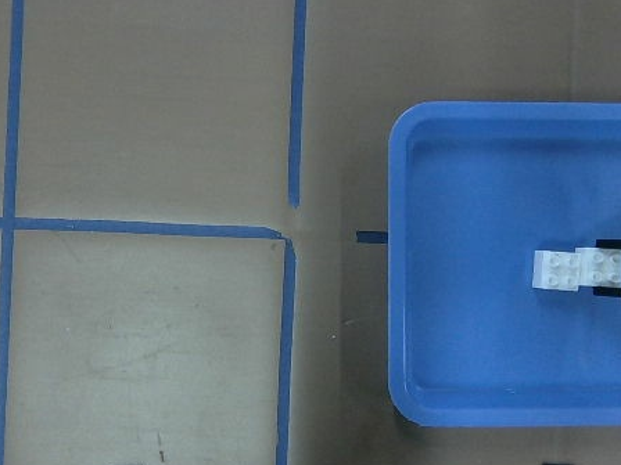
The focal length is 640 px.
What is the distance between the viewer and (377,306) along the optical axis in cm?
55.6

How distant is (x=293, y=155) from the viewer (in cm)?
55.6

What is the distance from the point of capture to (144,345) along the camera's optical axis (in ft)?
1.794

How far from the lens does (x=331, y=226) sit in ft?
1.825

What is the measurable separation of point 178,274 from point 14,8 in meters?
0.268

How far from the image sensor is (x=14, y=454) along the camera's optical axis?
539 millimetres

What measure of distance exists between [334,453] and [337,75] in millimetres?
327

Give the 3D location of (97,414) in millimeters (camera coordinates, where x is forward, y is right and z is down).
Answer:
(544, -182, 156)

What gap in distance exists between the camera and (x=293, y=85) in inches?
21.94

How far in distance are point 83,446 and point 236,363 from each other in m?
0.148

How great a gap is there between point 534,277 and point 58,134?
426 millimetres

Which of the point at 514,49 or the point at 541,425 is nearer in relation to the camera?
the point at 541,425

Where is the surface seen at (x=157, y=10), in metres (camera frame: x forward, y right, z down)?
(0.554, -0.132, -0.192)

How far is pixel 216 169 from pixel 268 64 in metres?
0.101

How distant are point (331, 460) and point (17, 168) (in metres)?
0.369

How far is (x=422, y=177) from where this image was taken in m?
0.560

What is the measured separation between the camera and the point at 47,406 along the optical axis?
542 millimetres

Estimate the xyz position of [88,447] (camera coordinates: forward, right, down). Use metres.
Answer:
(0.542, -0.190, 0.184)

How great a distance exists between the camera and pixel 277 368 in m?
0.551
